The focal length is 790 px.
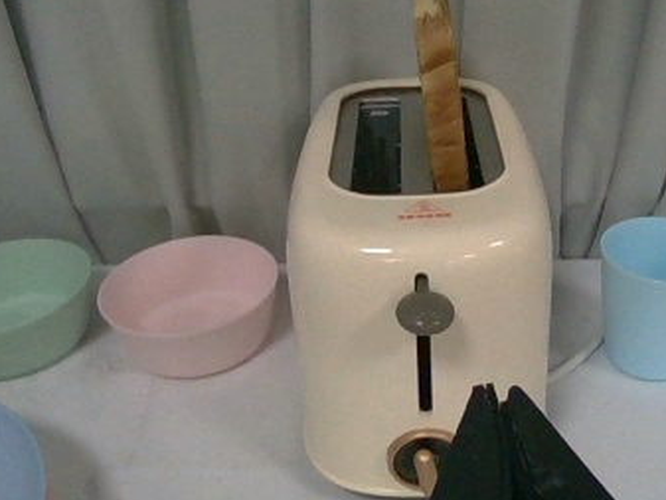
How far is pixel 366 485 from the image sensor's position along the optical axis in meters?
0.393

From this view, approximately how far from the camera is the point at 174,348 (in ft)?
1.590

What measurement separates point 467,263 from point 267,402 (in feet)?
0.666

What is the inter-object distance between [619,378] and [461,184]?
0.591 ft

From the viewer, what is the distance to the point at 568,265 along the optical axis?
580 mm

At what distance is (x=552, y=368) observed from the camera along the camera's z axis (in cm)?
48.9

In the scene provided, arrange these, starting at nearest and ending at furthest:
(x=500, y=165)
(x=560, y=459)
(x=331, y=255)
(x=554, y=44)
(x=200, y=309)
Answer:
(x=560, y=459) → (x=331, y=255) → (x=500, y=165) → (x=554, y=44) → (x=200, y=309)

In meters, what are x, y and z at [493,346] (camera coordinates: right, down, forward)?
(0.072, 0.043, 0.351)

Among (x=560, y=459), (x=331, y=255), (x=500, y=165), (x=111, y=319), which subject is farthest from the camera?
(x=111, y=319)

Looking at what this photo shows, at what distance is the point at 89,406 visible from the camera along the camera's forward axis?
500 millimetres

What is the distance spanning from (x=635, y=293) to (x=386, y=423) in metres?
0.172

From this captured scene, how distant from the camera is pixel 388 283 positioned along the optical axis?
336 millimetres

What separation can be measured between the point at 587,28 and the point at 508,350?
23.8 cm

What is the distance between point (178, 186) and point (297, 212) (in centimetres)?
21.4

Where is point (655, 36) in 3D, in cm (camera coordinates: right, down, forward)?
(20.0, -13.3, 47.0)

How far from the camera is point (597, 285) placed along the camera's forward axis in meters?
0.556

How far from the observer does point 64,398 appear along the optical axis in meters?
0.508

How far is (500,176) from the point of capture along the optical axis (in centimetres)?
37.2

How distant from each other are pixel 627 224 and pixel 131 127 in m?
0.332

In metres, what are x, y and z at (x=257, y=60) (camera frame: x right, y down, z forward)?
(-0.046, -0.119, 0.495)

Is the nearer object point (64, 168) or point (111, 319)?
point (111, 319)

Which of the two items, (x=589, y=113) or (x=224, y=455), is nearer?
(x=224, y=455)

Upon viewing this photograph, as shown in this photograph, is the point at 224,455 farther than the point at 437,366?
Yes
